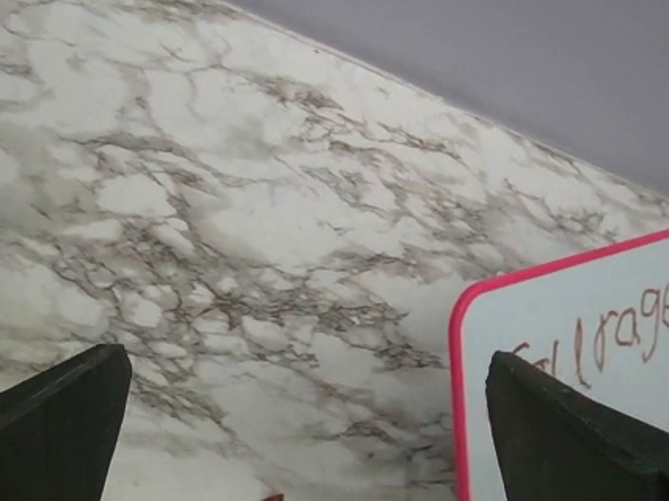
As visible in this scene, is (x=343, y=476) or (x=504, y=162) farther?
(x=504, y=162)

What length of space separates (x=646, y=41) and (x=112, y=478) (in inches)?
25.65

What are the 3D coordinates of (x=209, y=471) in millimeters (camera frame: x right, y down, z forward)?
(-84, 149, 404)

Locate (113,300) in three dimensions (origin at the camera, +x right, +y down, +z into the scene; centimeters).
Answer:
(-15.7, 3.6, 43.2)

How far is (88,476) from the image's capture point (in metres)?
0.122

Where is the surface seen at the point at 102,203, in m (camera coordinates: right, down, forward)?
(-0.176, -0.035, 0.466)

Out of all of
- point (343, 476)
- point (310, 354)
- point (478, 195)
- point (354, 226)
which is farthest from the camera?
point (478, 195)

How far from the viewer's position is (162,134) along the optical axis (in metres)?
0.522

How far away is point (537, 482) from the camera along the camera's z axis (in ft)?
0.372

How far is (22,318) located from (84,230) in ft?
0.263

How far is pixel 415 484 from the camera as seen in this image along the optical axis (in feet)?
1.533

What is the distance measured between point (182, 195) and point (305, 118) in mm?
164

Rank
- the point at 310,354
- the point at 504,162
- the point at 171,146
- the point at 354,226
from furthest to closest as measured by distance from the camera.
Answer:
the point at 504,162
the point at 354,226
the point at 171,146
the point at 310,354

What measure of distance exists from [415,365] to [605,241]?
0.346 meters

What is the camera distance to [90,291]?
0.428 metres

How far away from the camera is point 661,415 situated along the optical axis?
18.44 inches

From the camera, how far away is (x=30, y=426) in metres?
0.097

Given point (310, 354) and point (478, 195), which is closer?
point (310, 354)

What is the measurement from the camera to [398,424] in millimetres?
487

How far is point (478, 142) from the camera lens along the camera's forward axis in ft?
2.340

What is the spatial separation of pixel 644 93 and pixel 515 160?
0.529ft

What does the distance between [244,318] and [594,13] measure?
467 mm

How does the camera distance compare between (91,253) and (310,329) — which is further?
(310,329)
